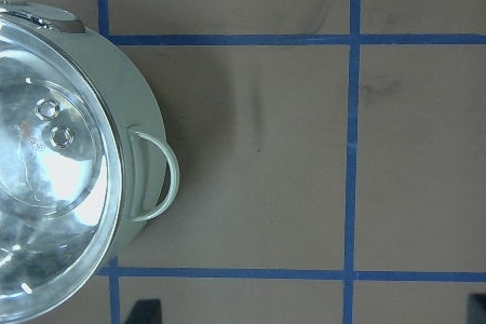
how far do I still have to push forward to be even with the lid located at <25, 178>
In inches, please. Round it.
11 inches or so.

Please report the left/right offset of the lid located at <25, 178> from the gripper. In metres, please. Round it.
0.24 metres left, approximately.

